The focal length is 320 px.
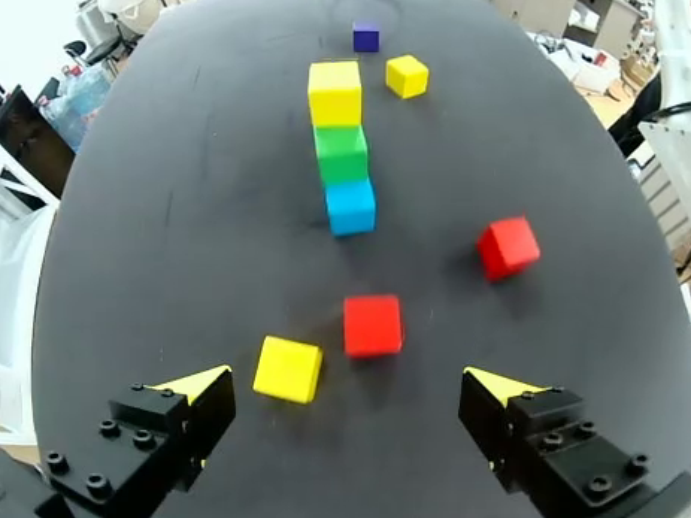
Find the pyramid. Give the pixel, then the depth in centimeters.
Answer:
[342, 151], 17.8 centimeters

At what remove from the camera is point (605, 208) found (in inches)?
8.91

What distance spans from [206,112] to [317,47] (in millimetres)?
161

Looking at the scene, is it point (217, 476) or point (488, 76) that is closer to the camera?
point (217, 476)

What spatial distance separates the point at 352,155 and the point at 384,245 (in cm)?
6.9

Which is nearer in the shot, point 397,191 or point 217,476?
point 217,476

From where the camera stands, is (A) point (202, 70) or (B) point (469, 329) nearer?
(B) point (469, 329)

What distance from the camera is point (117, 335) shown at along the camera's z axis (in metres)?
0.197

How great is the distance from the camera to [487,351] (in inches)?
7.33

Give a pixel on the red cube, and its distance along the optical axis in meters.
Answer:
[372,324], 0.168 meters

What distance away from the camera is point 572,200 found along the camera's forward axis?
0.230 meters

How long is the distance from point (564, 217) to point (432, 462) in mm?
221

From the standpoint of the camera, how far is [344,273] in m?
0.212

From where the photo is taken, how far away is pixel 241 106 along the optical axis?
0.287 m

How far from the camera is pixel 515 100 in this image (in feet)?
0.927

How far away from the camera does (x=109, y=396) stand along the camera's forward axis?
0.177m

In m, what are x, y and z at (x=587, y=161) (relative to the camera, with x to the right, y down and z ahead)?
(0.256, -0.103, 0.249)

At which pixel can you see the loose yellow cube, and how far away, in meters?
[287,370], 0.160 meters

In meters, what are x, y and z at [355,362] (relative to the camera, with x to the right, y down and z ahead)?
(0.006, 0.064, 0.189)

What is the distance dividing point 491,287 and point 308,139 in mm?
193
